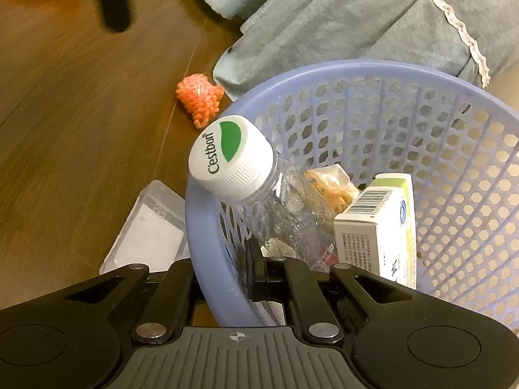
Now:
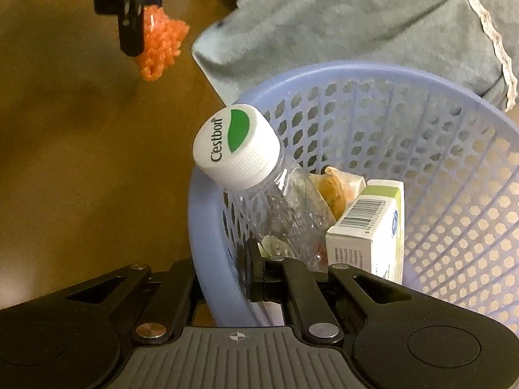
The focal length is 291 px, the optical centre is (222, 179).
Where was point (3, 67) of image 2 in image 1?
[80, 97]
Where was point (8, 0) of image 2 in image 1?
[64, 44]
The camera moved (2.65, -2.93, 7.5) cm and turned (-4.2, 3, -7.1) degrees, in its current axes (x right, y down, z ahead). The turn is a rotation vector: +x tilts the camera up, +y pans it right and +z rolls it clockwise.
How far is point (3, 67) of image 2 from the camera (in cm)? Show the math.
Match in image 1: (80, 97)
Lens distortion: too large to triangulate
Depth ≈ 15.8 cm
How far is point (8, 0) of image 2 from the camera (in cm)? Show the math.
Match in image 1: (64, 44)
Lens distortion: too large to triangulate
Depth ≈ 17.2 cm
